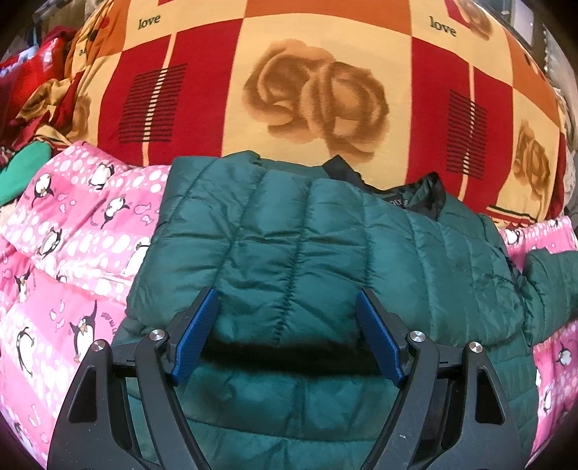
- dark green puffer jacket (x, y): (325, 253)
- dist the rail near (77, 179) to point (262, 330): Not found
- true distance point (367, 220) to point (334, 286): 7 cm
